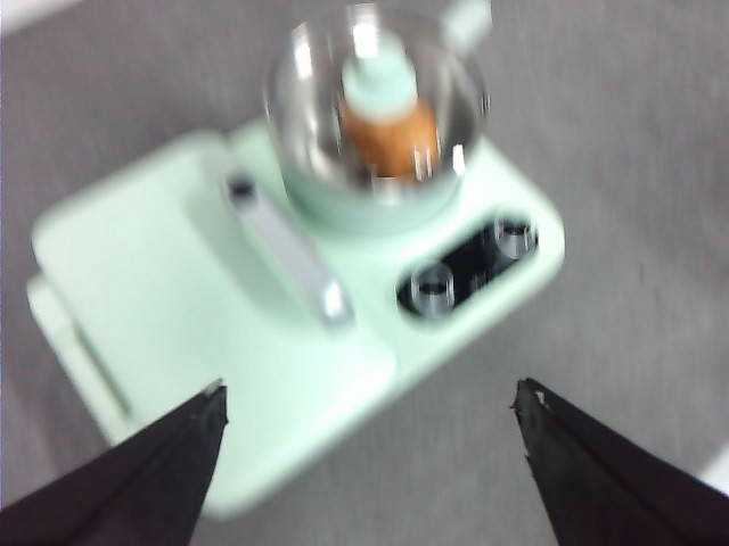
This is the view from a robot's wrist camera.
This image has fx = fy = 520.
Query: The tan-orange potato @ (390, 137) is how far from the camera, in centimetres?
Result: roughly 35.4 centimetres
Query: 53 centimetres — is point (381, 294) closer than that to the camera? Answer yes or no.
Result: yes
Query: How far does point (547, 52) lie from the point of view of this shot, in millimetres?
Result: roughly 569 millimetres
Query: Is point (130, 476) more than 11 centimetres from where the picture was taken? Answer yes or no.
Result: no
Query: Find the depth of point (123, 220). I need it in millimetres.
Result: roughly 387 millimetres
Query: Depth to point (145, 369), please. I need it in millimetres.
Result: roughly 349 millimetres
